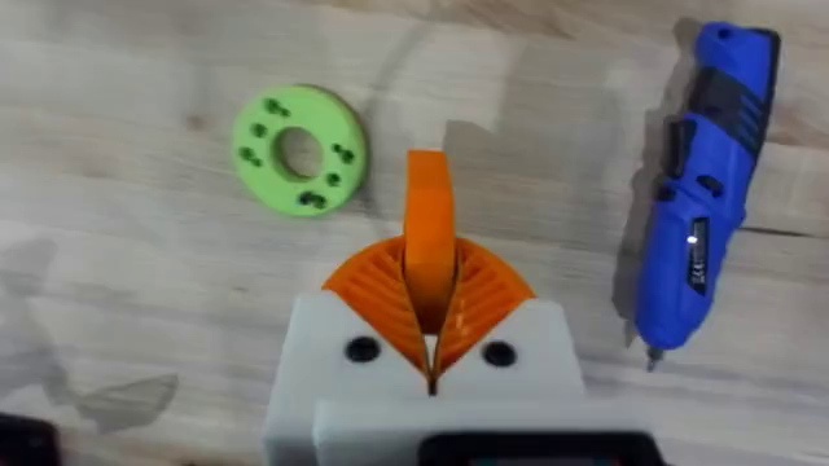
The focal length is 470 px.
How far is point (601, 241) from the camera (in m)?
0.337
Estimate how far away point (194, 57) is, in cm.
31.9
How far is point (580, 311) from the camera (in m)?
0.356
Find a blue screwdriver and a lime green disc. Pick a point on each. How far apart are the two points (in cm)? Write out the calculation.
Blue screwdriver: pixel (718, 135), depth ~ 27.5 cm
Lime green disc: pixel (298, 105), depth ~ 30.4 cm
Gap in the image plane ~ 25.2 cm
Depth gap = 30.4 - 27.5 = 2.9 cm
Total distance = sqrt(gap in the image plane**2 + depth gap**2) = sqrt(25.2**2 + 2.9**2) = 25.4 cm
